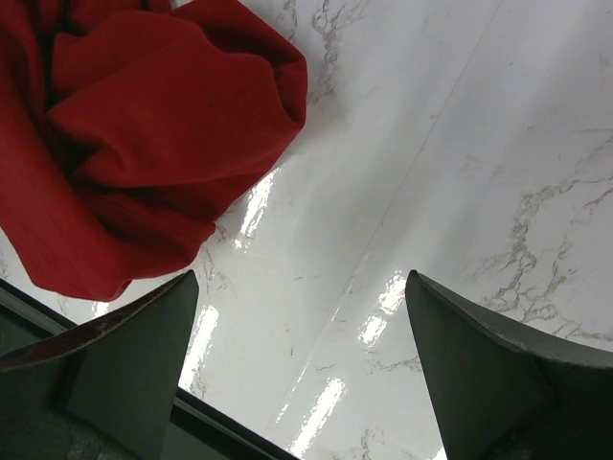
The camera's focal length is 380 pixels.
Prompt: Should the hand be moved left or right to match up with the bunched red t-shirt at (145,134)?
1. right
2. left
Response: 2

Prompt: remaining gripper advance to the bunched red t-shirt at (145,134)?
1. 9.9 cm
2. 5.0 cm
3. 37.8 cm
4. 19.3 cm
Response: 2

